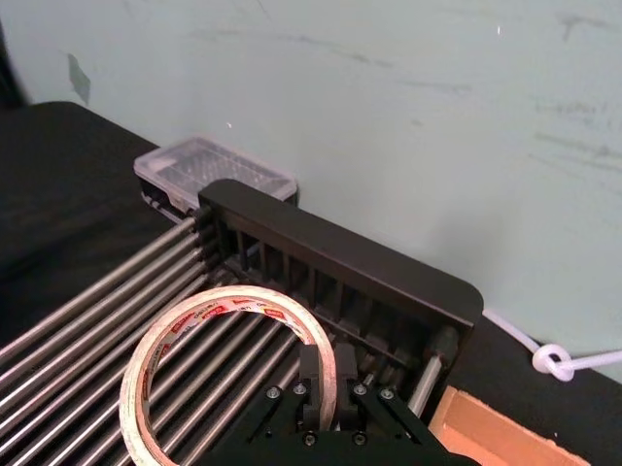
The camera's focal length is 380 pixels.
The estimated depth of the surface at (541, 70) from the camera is 0.210 metres.
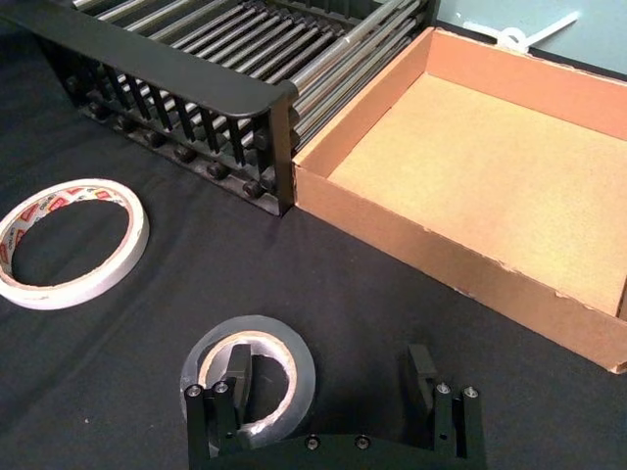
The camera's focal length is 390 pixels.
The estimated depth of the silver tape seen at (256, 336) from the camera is 0.186 metres.
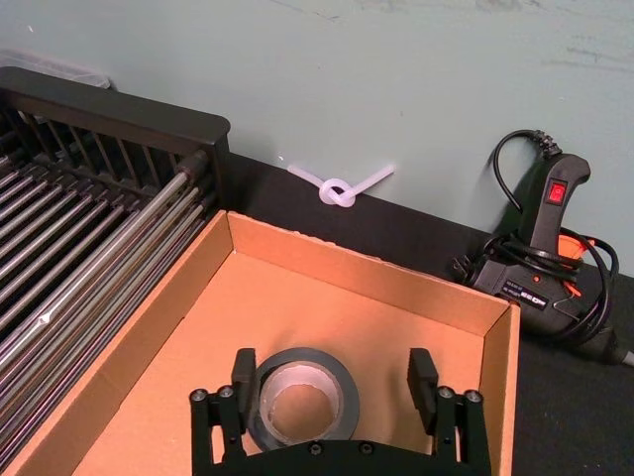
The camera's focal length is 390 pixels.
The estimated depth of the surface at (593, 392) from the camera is 0.234 metres.
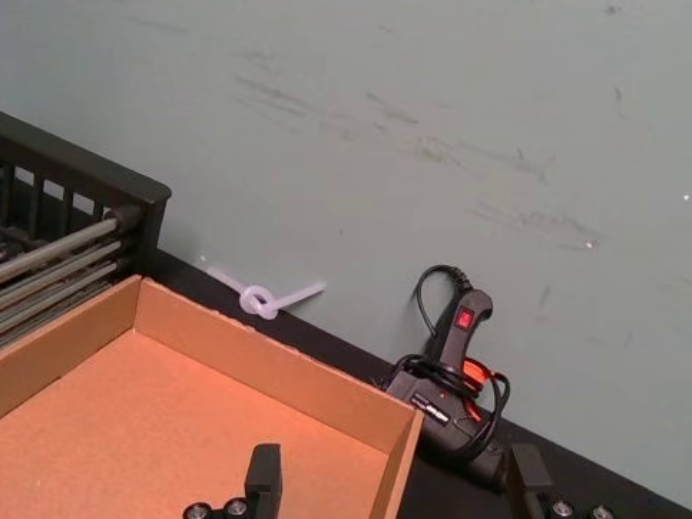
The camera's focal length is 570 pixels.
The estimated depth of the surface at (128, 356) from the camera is 0.357 metres.
